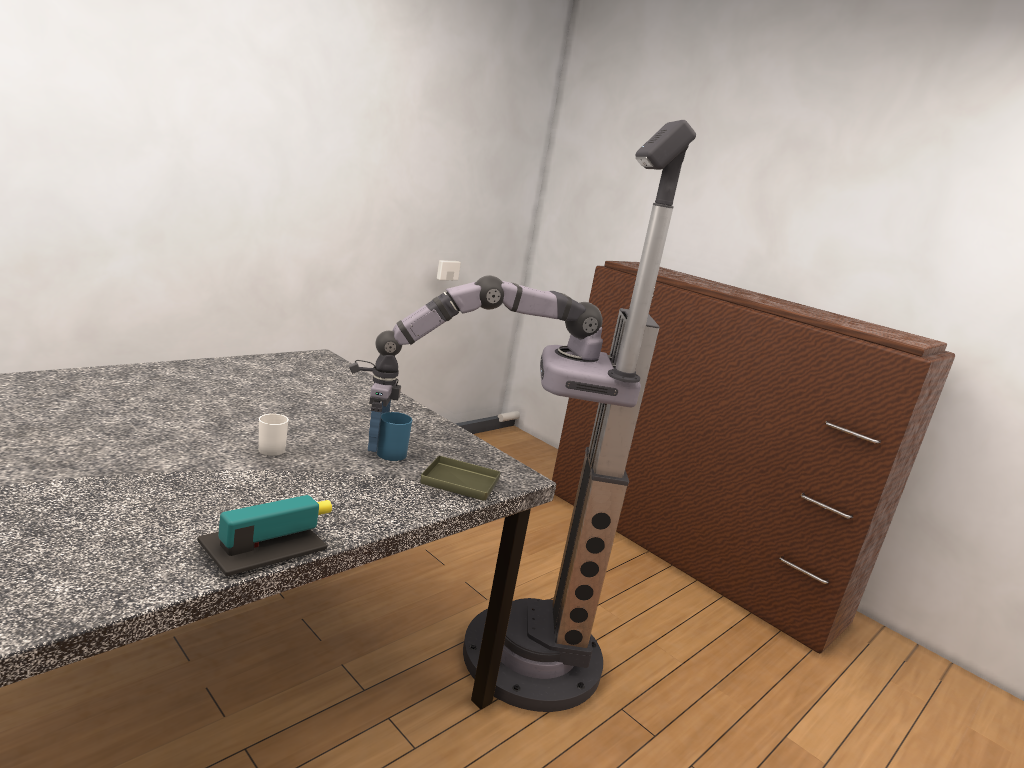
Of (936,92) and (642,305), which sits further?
(936,92)

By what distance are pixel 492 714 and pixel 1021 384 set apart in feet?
7.204

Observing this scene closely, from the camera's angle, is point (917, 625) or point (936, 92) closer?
point (936, 92)

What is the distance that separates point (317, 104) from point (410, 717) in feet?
7.937

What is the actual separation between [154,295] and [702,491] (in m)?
2.394

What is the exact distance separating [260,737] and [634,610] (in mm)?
1441

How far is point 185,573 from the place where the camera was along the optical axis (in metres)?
1.245

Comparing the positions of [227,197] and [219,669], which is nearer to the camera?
[219,669]

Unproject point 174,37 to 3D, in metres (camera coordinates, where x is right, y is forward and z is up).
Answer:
(-1.223, 2.441, 1.256)

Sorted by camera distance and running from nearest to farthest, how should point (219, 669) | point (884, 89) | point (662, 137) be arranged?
point (662, 137) → point (219, 669) → point (884, 89)

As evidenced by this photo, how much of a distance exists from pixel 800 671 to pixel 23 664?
2.412 meters

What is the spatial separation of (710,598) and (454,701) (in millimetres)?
1276

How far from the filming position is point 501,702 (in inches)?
82.73

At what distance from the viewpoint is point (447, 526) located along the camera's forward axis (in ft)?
5.272

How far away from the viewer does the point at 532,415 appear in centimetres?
421.9

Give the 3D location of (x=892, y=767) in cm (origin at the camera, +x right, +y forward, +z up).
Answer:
(119.7, 211.9, -120.6)

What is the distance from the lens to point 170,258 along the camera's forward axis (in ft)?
8.808

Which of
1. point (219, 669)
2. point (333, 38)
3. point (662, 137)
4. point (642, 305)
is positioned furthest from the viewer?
point (333, 38)

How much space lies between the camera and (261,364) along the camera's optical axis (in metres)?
2.375

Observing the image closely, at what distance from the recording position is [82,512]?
137.0cm

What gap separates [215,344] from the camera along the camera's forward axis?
2.930 metres

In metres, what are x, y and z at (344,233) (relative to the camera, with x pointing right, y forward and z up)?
(-0.791, 3.183, 0.711)

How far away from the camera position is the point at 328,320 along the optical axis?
3281 mm
